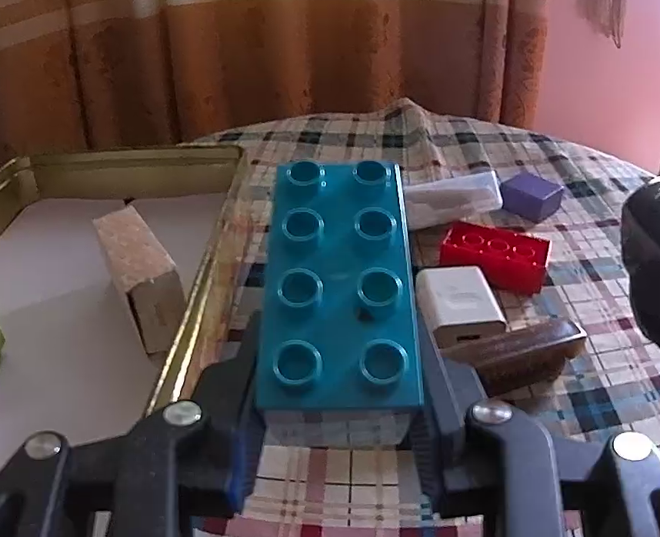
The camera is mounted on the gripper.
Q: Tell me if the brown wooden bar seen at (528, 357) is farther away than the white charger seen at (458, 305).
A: no
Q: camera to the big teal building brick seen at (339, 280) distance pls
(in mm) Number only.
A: 97
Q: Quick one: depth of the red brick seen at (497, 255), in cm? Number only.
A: 26.0
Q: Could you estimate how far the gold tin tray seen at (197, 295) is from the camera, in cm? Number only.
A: 17.9
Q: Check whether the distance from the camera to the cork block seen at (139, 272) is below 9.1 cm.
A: no
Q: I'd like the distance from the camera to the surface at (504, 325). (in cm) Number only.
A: 21.5
